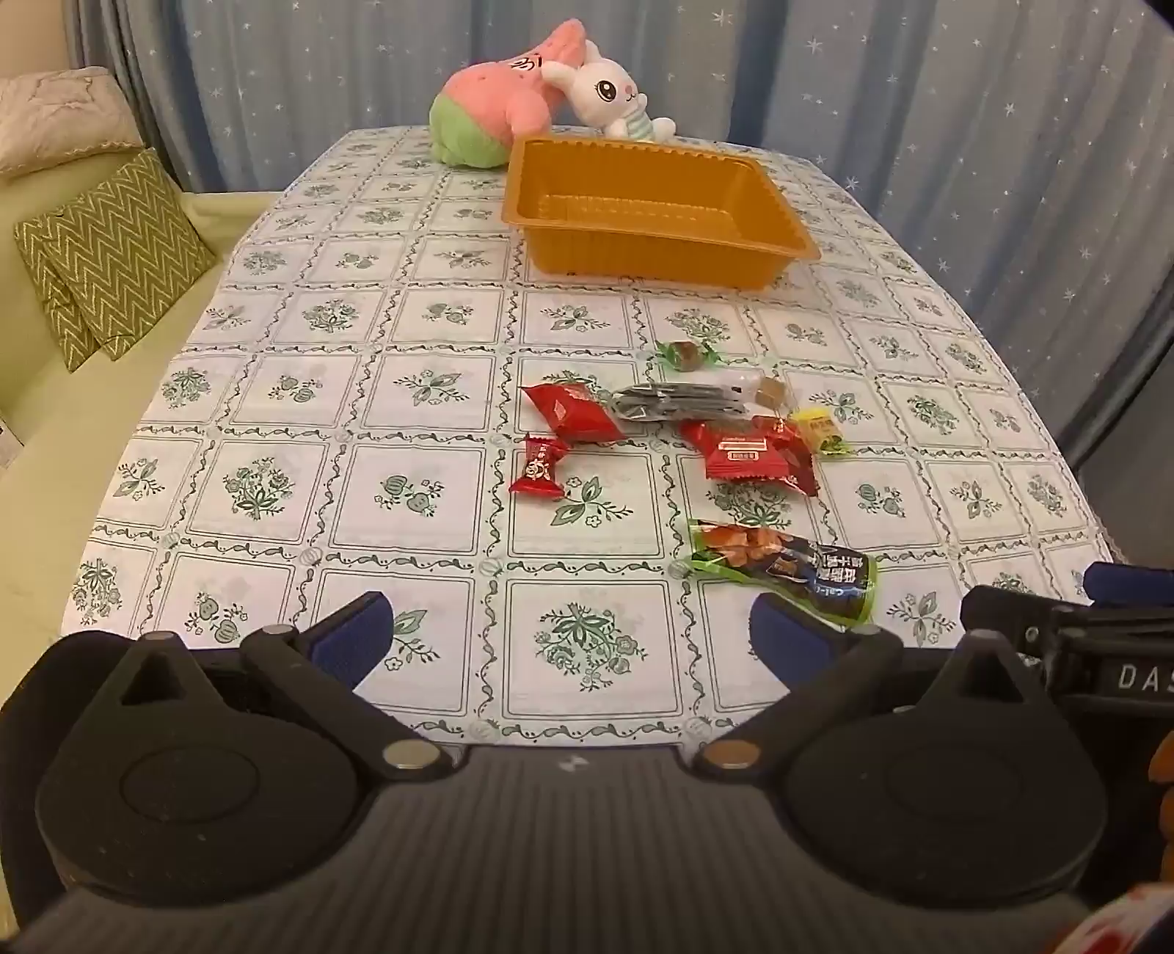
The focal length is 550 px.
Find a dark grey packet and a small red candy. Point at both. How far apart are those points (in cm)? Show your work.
Dark grey packet: at (676, 402), depth: about 33.1 cm
Small red candy: at (540, 470), depth: about 30.7 cm
Offset across the image: about 9.1 cm
Depth offset = 33.1 - 30.7 = 2.4 cm
Straight-line distance = sqrt(offset across the image^2 + depth offset^2) = sqrt(9.1^2 + 2.4^2) = 9.4 cm
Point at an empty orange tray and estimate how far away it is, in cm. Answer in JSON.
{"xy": [771, 228], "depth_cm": 48.3}
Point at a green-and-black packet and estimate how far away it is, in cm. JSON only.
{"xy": [786, 566], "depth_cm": 27.3}
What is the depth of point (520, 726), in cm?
23.3
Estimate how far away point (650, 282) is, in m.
0.467
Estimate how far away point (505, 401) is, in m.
0.362
